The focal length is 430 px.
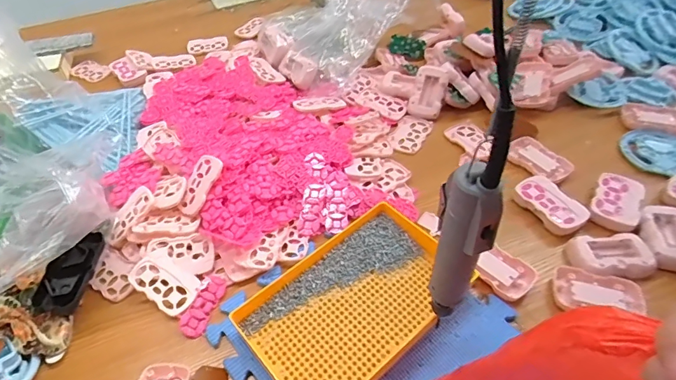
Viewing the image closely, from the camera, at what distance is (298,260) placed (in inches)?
21.53

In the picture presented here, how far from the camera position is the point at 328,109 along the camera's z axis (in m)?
0.73

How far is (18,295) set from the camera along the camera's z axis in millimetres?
487

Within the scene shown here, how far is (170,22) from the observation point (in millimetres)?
989

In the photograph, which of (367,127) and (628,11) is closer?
(367,127)

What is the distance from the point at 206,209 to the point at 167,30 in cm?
60.6

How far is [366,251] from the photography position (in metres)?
0.54

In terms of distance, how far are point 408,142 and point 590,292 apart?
12.73 inches

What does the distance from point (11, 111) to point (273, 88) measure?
1.346 ft

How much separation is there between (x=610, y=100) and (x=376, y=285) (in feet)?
1.83

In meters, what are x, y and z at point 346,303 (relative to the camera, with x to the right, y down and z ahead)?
(0.008, 0.131, 0.505)

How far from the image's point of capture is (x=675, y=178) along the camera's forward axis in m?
0.64

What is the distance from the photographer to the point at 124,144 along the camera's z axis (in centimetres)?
67.9

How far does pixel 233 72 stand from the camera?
0.78m

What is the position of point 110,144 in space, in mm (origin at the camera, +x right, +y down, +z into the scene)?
(-374, -74, 665)

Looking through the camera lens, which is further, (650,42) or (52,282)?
(650,42)

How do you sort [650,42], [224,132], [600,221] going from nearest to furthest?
[600,221], [224,132], [650,42]

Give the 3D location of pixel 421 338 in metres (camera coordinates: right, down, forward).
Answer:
(0.088, 0.161, 0.481)

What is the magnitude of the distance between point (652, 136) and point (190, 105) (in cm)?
76.1

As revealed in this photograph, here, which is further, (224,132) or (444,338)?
(224,132)

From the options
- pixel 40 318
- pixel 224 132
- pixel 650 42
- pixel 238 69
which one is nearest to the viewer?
pixel 40 318

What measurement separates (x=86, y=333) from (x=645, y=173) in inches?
31.43

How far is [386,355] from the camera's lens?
1.533 feet
